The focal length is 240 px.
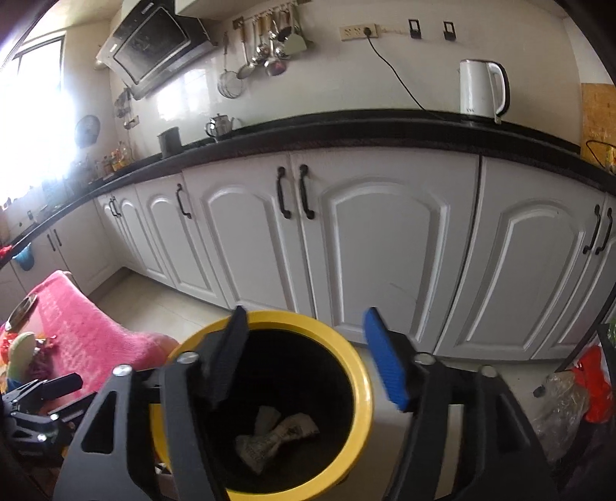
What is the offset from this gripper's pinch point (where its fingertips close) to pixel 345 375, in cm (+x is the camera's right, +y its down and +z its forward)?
(4.5, 11.0, 12.4)

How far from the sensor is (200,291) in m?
0.987

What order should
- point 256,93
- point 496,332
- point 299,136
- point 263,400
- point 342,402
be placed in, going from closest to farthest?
point 342,402, point 263,400, point 299,136, point 496,332, point 256,93

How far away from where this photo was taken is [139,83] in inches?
39.93

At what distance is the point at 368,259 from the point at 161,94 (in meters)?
1.696

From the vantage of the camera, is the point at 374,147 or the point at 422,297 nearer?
the point at 374,147

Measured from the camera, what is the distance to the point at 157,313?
43.26 inches

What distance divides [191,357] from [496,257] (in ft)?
1.831

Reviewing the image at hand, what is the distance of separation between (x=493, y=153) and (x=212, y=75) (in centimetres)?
132.4

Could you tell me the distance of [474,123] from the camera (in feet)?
1.708

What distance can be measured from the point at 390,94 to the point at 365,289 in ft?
2.470

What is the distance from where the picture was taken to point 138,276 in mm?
1433

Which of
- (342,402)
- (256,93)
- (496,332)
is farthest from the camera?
(256,93)

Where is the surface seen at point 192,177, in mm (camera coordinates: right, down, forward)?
(-343, -230, 631)

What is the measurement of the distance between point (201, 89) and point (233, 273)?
1.085 meters

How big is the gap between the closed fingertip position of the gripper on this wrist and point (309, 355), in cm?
21.7

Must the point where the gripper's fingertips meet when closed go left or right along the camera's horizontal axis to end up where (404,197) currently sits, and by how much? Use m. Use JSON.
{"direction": "right", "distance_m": 0.192}

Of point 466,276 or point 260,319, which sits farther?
point 466,276

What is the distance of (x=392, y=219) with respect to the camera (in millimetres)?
464

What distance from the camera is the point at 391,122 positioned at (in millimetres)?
346

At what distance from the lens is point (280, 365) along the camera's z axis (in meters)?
0.353

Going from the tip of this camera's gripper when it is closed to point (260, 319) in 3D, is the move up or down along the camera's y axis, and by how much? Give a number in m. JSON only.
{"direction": "down", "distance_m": 0.059}

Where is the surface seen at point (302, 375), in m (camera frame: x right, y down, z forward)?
(-0.006, 0.196, 0.346)

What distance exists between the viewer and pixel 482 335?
19.83 inches

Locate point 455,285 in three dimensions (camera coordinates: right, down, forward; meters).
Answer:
(0.351, 0.077, 0.474)

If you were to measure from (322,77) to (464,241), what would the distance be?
85.7cm

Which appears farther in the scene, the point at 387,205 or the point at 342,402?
the point at 387,205
